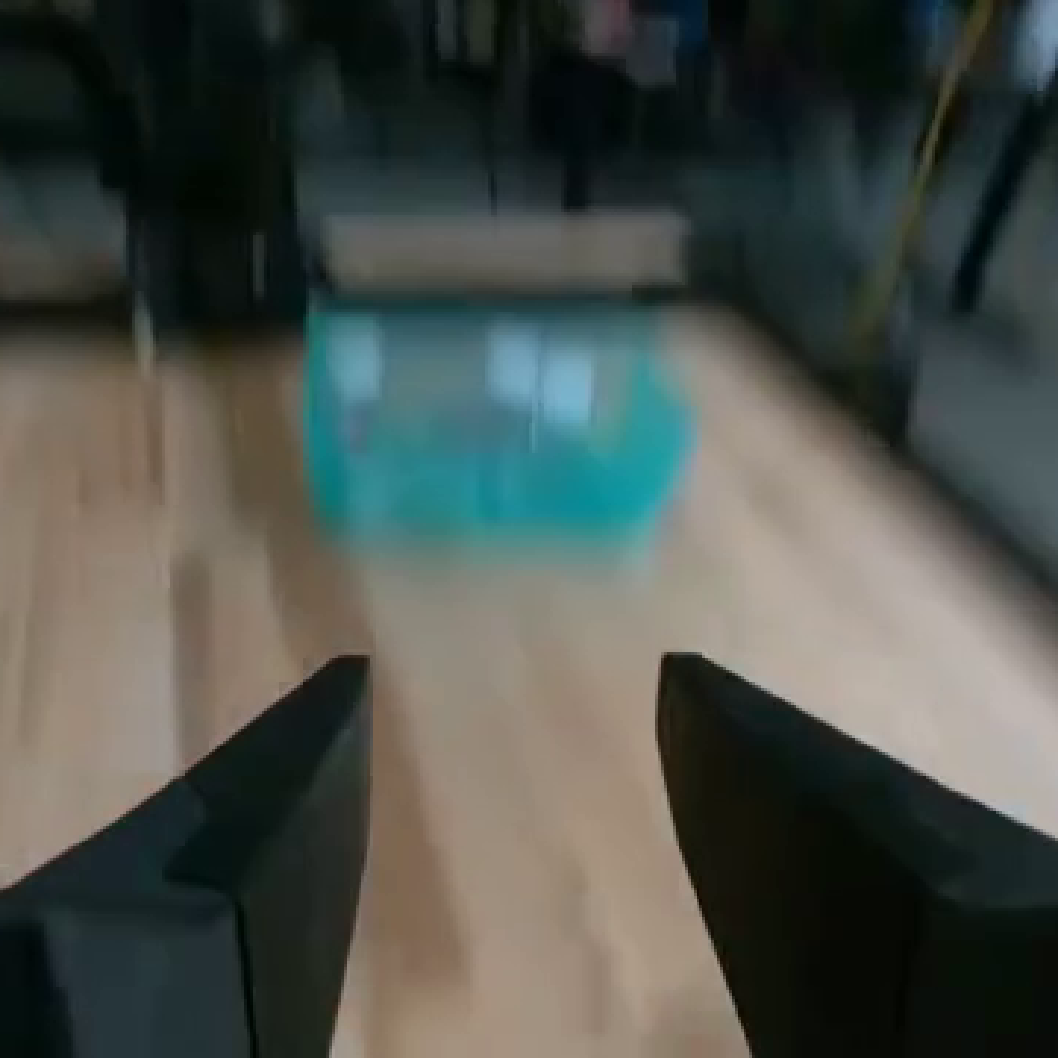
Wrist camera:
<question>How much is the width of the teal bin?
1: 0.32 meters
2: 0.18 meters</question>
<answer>2</answer>
